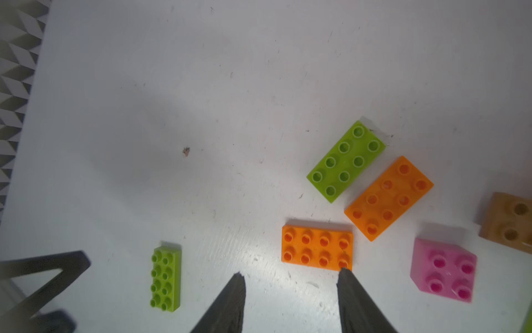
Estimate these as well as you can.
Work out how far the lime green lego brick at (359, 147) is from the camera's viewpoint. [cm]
15.4 cm
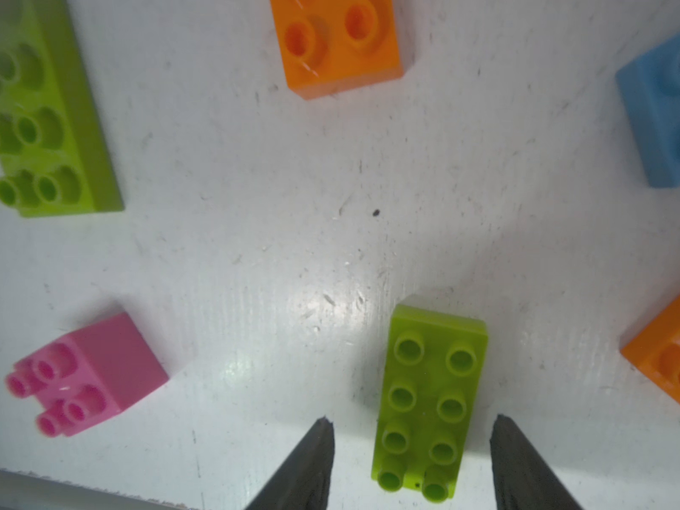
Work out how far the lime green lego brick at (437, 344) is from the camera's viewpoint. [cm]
8.8 cm
